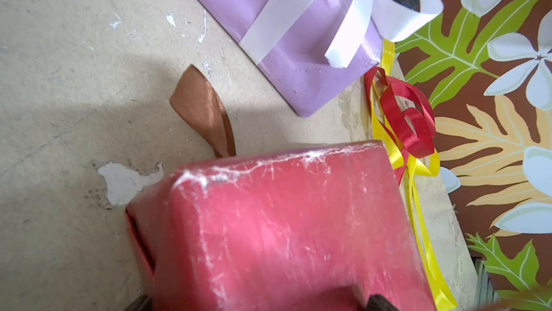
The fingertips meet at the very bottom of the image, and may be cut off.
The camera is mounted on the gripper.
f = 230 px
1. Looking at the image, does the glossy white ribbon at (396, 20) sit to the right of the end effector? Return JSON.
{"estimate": true}
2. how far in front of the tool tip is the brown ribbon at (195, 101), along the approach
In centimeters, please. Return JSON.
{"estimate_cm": 9.0}
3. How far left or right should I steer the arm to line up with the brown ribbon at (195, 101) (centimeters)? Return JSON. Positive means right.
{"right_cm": -4.3}
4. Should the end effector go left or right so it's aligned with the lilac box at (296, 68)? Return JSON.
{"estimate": "right"}
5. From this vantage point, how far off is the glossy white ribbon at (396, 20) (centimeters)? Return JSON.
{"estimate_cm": 15.2}
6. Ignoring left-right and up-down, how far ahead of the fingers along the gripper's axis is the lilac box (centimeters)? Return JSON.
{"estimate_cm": 13.4}
